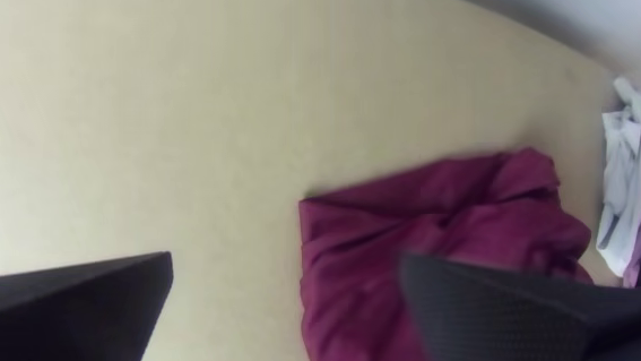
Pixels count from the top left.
Along the viewing direction, how far away is pixel column 120, row 105?
Approx. 0.207 m

How much distance separates the camera from pixel column 291, row 315?
Approx. 0.245 m

Which one is closer to the lens, pixel column 392, row 76 or pixel column 0, row 139, in this image?
Pixel column 0, row 139

